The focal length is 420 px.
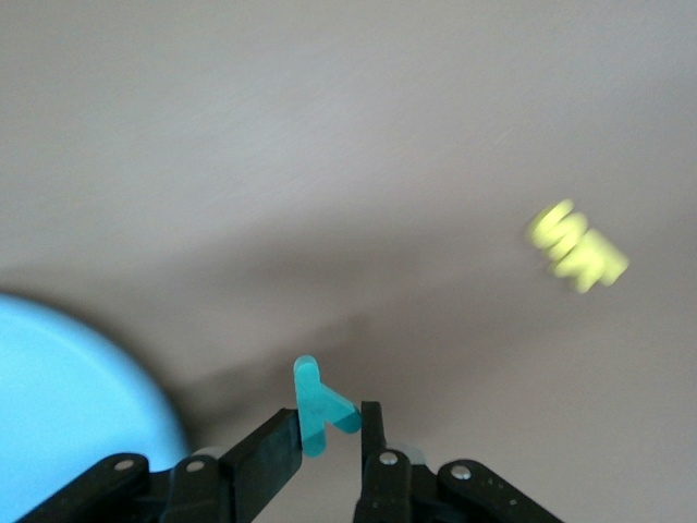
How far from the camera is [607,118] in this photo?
22.1cm

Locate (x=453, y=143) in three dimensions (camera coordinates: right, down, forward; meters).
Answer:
(0.051, -0.062, 0.212)

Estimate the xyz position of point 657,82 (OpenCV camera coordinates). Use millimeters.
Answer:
(162, -97, 222)

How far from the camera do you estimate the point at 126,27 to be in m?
0.186

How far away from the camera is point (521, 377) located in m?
0.237

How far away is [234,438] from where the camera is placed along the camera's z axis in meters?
0.219

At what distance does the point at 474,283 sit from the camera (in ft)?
0.737

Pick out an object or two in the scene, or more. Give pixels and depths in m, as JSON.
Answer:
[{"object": "blue plate", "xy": [66, 403], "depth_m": 0.199}]

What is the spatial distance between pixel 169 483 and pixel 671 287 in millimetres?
271

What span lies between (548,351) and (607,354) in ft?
0.123

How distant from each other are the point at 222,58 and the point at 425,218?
12.3 centimetres

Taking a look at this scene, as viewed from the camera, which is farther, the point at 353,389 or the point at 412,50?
the point at 353,389

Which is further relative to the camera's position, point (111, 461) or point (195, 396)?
point (195, 396)

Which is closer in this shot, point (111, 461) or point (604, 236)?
point (111, 461)

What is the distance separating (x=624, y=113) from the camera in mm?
222

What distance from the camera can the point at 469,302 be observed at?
226 millimetres

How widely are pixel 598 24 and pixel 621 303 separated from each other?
0.489ft

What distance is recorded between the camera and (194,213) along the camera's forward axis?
201mm
